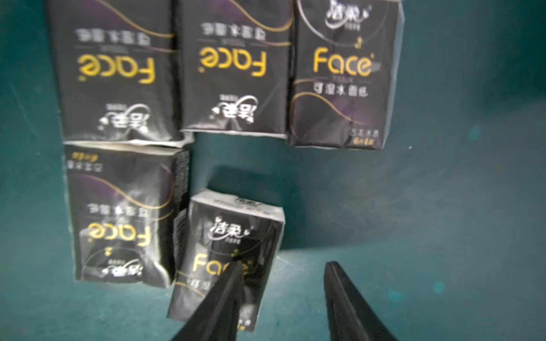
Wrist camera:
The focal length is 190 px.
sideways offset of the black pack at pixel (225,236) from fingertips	Left: 2.4 centimetres
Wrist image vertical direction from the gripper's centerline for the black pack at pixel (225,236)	Up
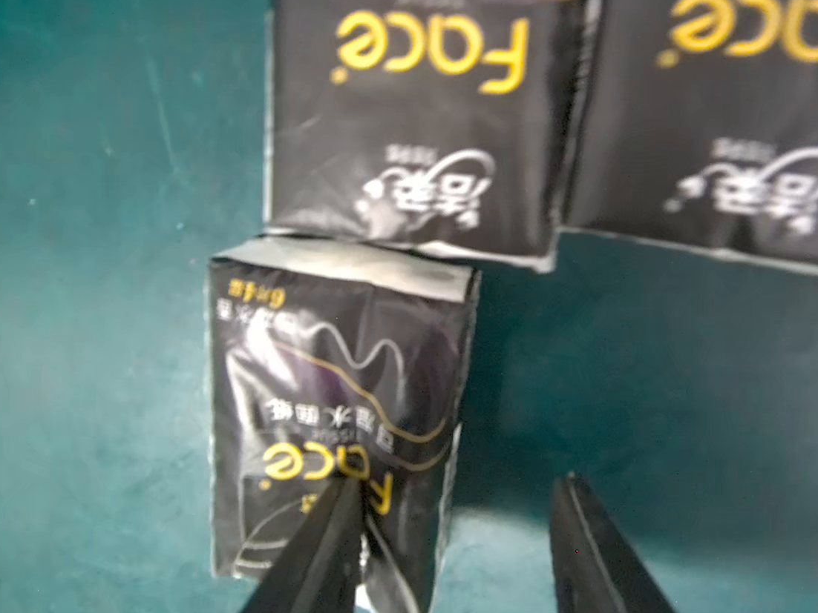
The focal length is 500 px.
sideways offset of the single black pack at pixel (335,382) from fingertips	Left: 1.6 centimetres
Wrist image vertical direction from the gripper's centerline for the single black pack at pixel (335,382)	Up
